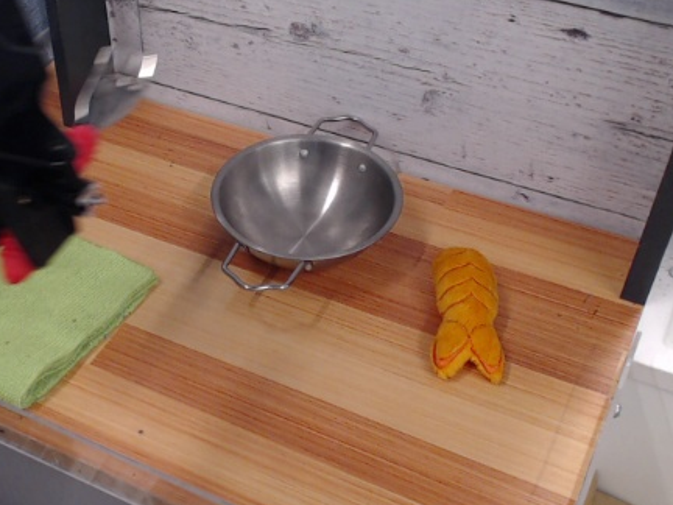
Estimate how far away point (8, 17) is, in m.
0.33
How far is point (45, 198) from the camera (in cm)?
34.6
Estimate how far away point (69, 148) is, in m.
0.32
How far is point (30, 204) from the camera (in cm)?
34.0
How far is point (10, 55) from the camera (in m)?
0.33
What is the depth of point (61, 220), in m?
0.37
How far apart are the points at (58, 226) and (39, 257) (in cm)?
1.4
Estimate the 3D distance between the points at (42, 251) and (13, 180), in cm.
3.5
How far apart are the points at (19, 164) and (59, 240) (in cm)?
4.5
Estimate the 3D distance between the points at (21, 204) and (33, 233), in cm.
1.6
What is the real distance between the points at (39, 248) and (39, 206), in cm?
2.3
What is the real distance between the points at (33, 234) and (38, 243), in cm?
0.6
